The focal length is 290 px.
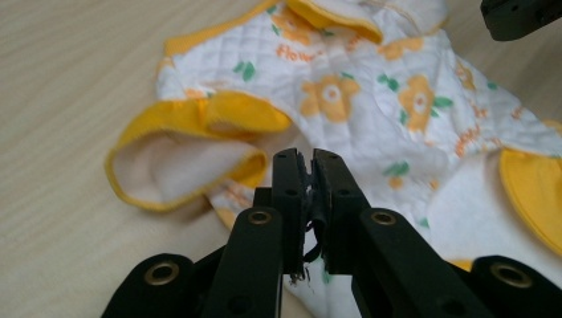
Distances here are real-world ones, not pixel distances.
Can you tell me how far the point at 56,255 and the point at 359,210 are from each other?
0.455 ft

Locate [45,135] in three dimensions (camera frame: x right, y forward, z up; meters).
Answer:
(-0.127, 0.154, 0.013)

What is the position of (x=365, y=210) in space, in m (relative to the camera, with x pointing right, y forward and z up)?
(0.021, 0.072, -0.013)

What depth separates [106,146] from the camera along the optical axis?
0.507 ft

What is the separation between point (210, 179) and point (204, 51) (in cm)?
8.5

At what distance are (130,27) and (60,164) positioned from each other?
10.3 cm

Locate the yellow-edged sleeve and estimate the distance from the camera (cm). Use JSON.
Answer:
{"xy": [192, 155], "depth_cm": 14.3}

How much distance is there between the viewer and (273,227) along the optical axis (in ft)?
0.21

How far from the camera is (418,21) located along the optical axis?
19.1cm

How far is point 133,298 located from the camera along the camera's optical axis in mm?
51

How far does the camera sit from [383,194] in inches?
5.39

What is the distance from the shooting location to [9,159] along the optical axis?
147 millimetres

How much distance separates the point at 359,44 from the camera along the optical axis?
179 mm

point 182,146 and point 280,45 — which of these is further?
point 280,45

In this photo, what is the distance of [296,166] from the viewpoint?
0.09 metres

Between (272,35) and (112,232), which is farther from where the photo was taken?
(272,35)

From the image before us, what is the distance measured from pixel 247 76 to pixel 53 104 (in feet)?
0.36
